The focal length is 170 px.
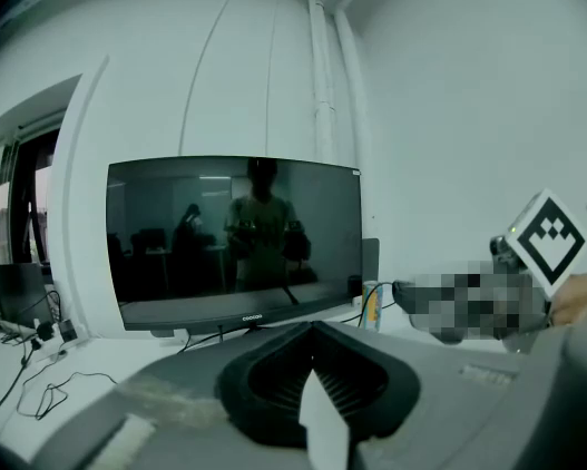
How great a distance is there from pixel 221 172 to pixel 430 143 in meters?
0.795

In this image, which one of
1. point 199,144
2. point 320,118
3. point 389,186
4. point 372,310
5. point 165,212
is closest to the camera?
point 165,212

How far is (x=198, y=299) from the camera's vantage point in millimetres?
319

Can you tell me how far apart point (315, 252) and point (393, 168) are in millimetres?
657

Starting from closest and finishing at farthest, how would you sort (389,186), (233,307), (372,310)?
(233,307) < (372,310) < (389,186)

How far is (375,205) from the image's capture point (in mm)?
641

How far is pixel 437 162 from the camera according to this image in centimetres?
51.7

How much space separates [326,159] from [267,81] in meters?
0.429

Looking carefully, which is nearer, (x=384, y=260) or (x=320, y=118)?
(x=320, y=118)

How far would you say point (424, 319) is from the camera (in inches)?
4.91

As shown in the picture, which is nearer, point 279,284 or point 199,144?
point 279,284

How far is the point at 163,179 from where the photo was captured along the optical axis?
0.284m

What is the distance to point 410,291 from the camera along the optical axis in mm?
160

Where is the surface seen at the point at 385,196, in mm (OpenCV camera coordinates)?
(466, -196, 766)

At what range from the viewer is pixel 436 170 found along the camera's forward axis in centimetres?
52.7

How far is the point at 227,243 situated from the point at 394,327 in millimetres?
509

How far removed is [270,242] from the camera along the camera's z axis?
0.361 meters

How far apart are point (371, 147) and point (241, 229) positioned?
25.38 inches

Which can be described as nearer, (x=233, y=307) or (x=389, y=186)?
(x=233, y=307)

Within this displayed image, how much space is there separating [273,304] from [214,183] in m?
0.293

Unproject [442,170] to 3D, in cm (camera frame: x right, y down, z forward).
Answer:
(59.2, -25.8, 50.1)

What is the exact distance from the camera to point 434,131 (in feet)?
1.626

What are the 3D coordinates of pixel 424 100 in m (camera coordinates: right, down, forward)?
(0.571, -0.600, 0.494)
